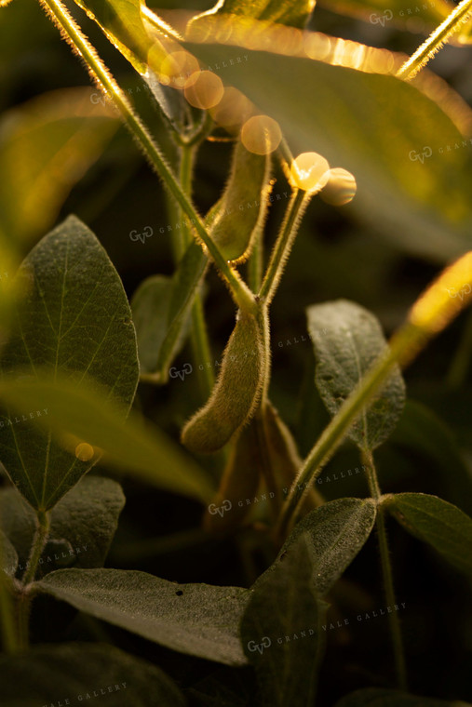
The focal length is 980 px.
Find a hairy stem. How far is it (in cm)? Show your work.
Location: (386, 571)
Edges: (366, 450), (403, 688)
Span in pixels = sqrt((403 - 366)^2 + (688 - 450)^2) = 241 px
True span ≈ 8.2 cm
Distance = focal length * true span / span in pixels = 980 * 8.2 / 241 = 33.3 cm
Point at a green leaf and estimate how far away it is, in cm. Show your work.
Location: (158, 608)
Edges: (37, 582), (236, 631)
Span in pixels = sqrt((236 - 37)^2 + (631 - 582)^2) = 205 px
True span ≈ 6.1 cm
Distance = focal length * true span / span in pixels = 980 * 6.1 / 205 = 29.2 cm
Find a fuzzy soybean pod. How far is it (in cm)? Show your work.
Location: (230, 390)
Edges: (202, 453), (260, 325)
Span in pixels = sqrt((260 - 202)^2 + (453 - 325)^2) = 141 px
True span ≈ 4.6 cm
Distance = focal length * true span / span in pixels = 980 * 4.6 / 141 = 32.0 cm
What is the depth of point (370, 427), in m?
0.358
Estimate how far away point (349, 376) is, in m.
0.361
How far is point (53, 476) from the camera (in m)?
0.316
